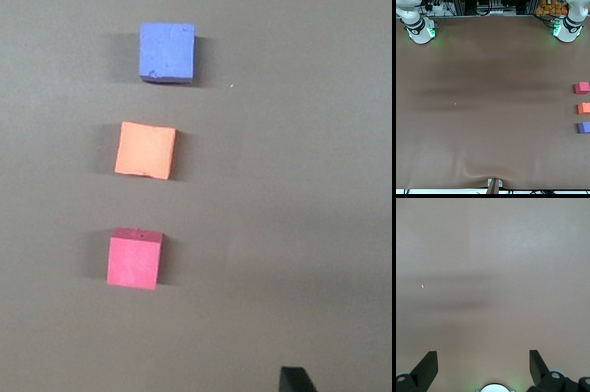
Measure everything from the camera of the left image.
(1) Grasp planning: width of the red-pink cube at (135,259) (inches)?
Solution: Approx. 2.4 in
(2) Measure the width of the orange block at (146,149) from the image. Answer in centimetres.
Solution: Approx. 6.5 cm
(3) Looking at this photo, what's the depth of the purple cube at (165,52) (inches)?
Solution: Approx. 21.7 in
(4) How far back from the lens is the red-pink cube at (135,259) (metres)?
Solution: Approx. 0.589 m
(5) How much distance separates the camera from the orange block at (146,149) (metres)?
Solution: Approx. 0.570 m
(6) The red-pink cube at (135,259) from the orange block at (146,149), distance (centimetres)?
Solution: Approx. 13.2 cm
